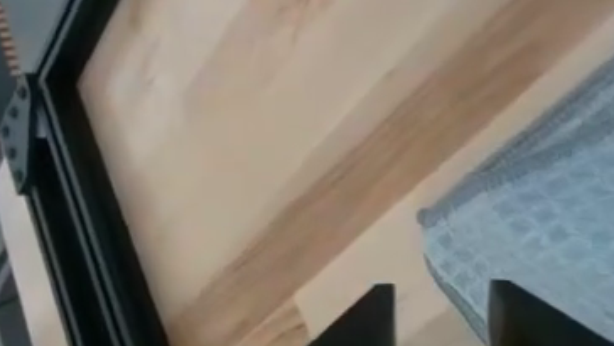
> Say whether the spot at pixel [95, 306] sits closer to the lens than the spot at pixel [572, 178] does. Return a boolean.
False
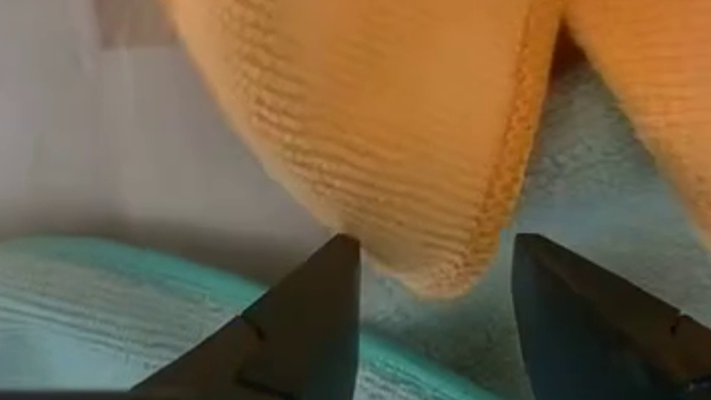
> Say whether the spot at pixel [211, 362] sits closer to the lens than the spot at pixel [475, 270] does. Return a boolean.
True
